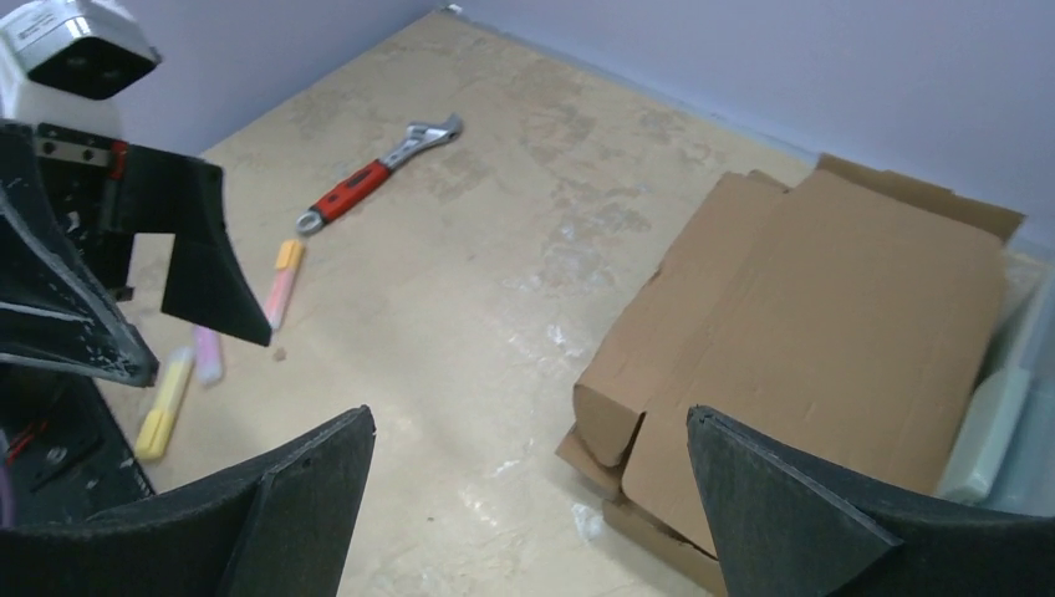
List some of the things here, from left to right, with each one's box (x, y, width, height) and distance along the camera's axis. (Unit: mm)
1. yellow marker: [134, 347, 60, 113]; 506 mm
2. red adjustable wrench: [296, 114, 167, 122]; 708 mm
3. brown cardboard box: [557, 155, 466, 438]; 416 mm
4. clear plastic container: [936, 259, 119, 252]; 284 mm

